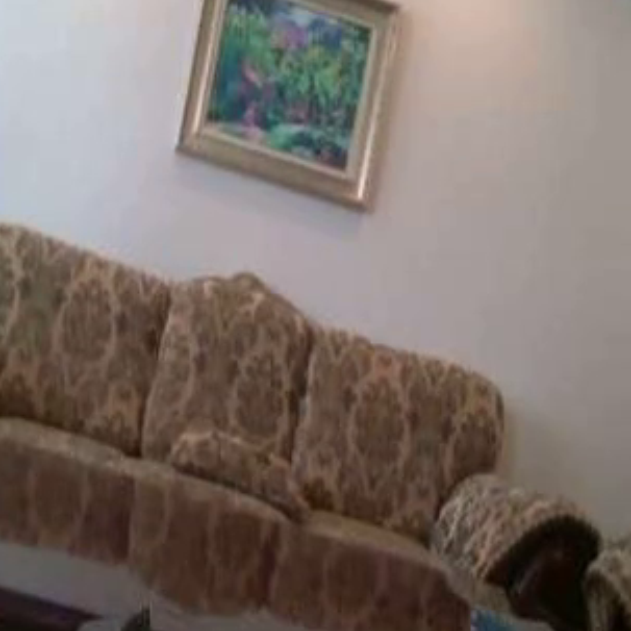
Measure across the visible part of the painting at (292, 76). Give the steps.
Real size ≈ 78.8 cm
Edges: (196, 59), (384, 94)
Apparent size = √((384 - 196)² + (94 - 59)²) = 191 px
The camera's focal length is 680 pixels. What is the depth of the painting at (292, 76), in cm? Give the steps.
Depth = focal length · real size / apparent size = 680 · 78.8 / 191 = 280.5 cm
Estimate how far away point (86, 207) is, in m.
2.798
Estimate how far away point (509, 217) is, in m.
2.861
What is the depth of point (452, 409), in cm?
251.5
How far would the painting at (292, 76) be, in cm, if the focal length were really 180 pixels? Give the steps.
Depth = focal length · real size / apparent size = 180 · 78.8 / 191 = 74.3 cm
